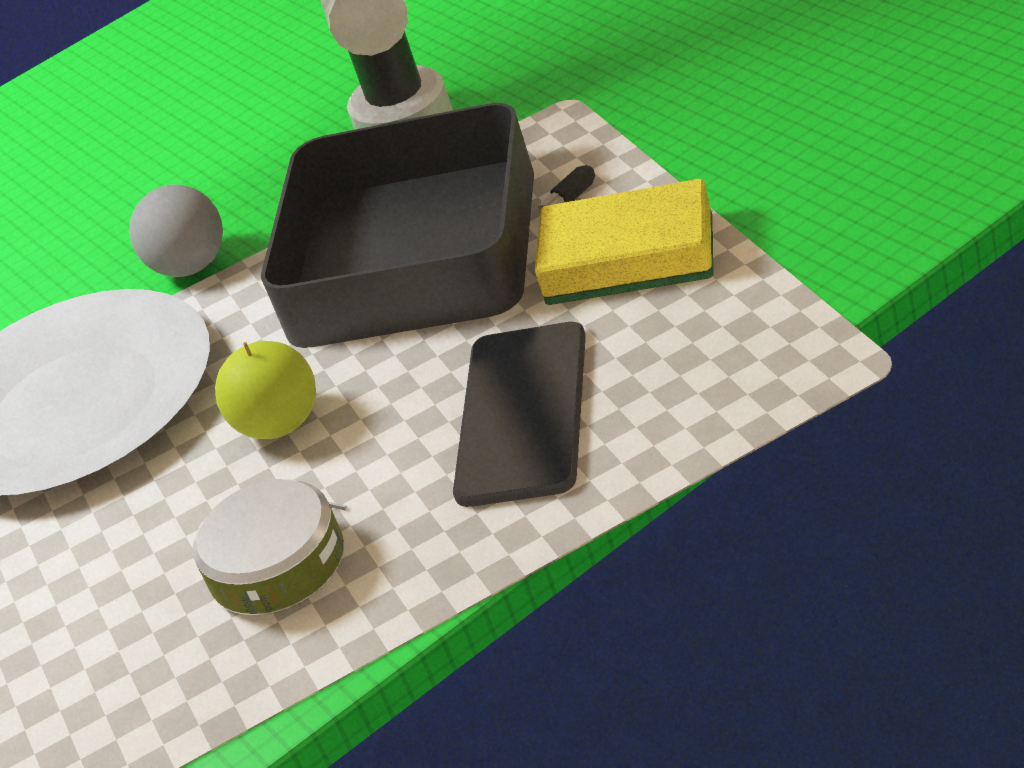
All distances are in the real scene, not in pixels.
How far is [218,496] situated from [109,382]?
0.166 metres

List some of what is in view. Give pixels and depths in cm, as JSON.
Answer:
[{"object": "can", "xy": [268, 546], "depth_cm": 114.7}, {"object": "sponge", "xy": [625, 242], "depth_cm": 129.0}]

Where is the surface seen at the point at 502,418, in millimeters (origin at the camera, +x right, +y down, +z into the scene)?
(-6, 21, 1222)

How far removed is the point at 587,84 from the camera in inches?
59.53

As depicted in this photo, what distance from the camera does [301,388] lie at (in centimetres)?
125.2

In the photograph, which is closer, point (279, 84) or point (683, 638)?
point (279, 84)

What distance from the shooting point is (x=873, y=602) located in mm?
2307

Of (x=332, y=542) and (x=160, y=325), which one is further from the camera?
(x=160, y=325)

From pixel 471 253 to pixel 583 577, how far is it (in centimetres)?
122.3

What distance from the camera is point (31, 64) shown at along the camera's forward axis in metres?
3.946

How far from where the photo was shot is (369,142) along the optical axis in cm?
144.7

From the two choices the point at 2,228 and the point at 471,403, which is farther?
the point at 2,228

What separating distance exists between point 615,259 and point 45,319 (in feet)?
1.405

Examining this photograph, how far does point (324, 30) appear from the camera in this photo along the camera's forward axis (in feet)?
5.543

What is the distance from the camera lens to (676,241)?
127.6cm

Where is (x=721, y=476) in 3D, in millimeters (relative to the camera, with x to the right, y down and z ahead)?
(267, 118, 2534)

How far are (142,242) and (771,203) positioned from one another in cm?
44.5

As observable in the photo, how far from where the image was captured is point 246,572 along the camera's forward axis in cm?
113.5
